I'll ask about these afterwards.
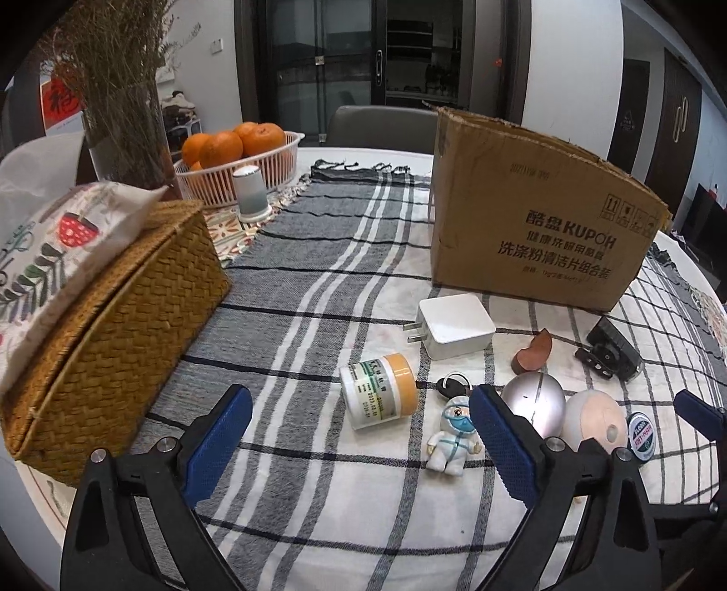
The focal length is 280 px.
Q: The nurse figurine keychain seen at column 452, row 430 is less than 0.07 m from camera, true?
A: nope
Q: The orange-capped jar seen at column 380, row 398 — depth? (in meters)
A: 0.147 m
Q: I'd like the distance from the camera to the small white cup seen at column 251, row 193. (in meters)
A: 0.330 m
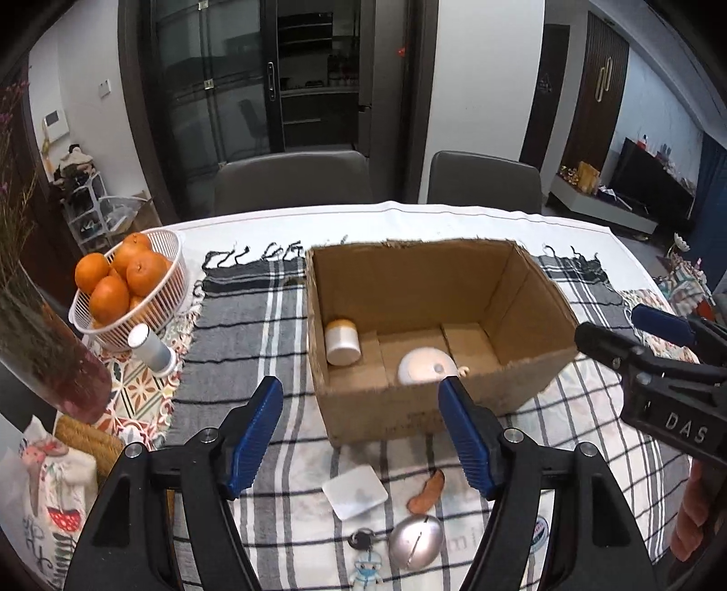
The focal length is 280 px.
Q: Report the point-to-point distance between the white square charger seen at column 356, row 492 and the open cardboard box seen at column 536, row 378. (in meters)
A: 0.197 m
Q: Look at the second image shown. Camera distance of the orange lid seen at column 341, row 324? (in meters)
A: 0.321 m
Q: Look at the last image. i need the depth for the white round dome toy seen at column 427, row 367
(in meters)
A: 0.298 m
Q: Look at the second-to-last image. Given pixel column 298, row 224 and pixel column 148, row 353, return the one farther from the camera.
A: pixel column 298, row 224
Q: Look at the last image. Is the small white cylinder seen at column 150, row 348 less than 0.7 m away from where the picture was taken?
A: yep
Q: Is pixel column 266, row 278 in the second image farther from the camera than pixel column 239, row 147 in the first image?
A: yep
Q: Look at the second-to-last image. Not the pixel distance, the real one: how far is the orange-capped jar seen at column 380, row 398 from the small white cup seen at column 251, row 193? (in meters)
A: 0.314 m
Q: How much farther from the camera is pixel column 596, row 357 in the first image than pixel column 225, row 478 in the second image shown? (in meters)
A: 0.127 m
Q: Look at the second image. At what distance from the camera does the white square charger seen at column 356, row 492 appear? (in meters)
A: 0.226 m
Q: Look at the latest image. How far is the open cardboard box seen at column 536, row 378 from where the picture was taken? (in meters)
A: 0.205 m
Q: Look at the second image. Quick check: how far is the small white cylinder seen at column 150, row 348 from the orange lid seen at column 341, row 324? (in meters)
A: 0.252 m
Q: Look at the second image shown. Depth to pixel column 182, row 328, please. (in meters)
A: 0.368 m
